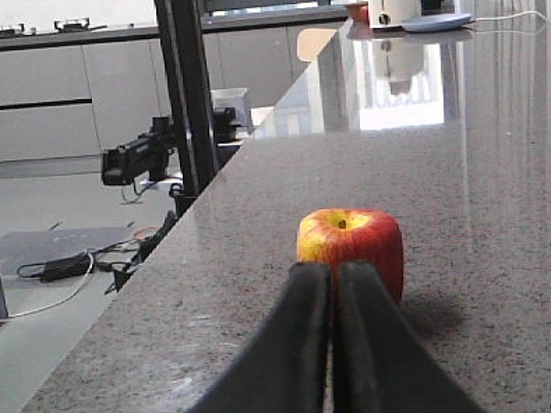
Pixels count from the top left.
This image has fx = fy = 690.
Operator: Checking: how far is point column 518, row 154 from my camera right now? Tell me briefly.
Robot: About 71.0 cm from the camera.
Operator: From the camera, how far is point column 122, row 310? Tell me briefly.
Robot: About 48.4 cm.
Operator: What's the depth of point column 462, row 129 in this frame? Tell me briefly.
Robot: About 84.6 cm from the camera.
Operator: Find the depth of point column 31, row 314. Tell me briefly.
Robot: Roughly 253.2 cm.
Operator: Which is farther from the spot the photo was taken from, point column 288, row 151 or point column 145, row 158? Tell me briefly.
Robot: Point column 145, row 158 is farther.
